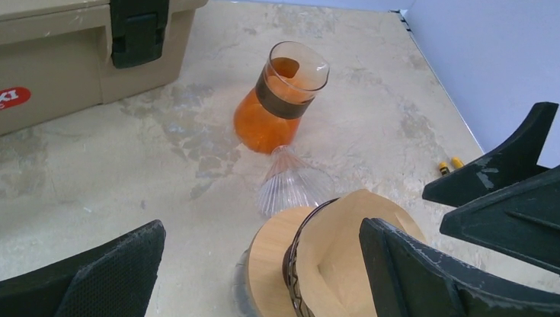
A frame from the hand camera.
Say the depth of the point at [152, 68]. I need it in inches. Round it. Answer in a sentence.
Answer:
The distance from the camera to the point at [152, 68] is 15 inches.
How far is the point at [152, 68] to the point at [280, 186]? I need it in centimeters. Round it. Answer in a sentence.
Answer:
The distance of the point at [152, 68] from the point at [280, 186] is about 21 centimeters.
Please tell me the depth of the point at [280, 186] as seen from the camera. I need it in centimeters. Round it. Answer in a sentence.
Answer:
In camera coordinates, the point at [280, 186] has a depth of 43 centimeters.
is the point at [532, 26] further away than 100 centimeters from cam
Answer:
no
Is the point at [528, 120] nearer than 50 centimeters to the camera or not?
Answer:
yes
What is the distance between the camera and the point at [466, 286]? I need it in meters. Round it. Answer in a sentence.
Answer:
The point at [466, 286] sits 0.07 meters from the camera.
